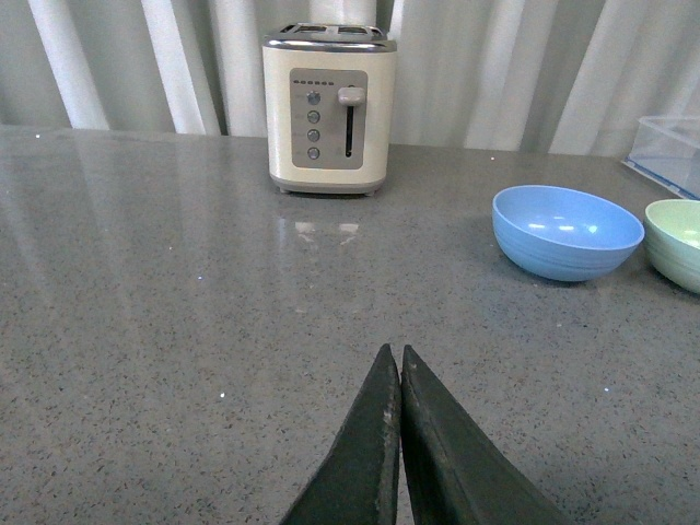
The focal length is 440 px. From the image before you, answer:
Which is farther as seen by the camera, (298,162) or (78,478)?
(298,162)

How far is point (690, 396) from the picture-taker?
0.967 ft

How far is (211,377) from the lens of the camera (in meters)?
0.297

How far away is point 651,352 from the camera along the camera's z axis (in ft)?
1.094

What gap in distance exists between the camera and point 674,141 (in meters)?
0.642

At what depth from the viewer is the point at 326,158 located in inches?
20.69

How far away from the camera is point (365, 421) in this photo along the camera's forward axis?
0.240 ft

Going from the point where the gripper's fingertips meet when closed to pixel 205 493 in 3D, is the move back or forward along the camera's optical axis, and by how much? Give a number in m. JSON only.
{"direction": "forward", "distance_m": 0.123}

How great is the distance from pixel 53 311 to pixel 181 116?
1.684ft

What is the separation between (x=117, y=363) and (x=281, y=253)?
18.8cm

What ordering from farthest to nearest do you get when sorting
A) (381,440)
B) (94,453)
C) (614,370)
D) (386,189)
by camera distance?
1. (386,189)
2. (614,370)
3. (94,453)
4. (381,440)

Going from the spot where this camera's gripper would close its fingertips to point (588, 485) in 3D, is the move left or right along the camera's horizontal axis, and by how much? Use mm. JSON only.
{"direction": "right", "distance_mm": 122}

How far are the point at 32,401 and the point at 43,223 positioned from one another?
0.281 metres

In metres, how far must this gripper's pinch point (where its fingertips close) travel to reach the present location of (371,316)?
0.262

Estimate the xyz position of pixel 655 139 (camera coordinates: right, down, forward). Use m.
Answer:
(0.481, -0.204, 0.679)

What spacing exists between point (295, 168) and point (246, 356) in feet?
0.937

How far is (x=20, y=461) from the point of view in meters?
0.239

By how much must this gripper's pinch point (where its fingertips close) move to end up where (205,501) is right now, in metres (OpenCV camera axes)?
(-0.083, 0.097, 0.119)

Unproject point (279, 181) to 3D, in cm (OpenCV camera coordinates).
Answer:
(-8.8, -11.1, 54.9)

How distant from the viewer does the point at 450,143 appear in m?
0.791

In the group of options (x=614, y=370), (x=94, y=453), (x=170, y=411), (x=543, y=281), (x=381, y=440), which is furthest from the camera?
(x=543, y=281)

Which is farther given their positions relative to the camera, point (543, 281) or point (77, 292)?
point (543, 281)

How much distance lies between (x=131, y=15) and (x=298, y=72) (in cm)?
42.4

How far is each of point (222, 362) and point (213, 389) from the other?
0.025 m

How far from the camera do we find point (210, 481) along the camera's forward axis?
231mm

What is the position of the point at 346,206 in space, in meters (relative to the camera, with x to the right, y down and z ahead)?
(-0.004, -0.078, 0.545)

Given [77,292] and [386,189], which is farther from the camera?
[386,189]
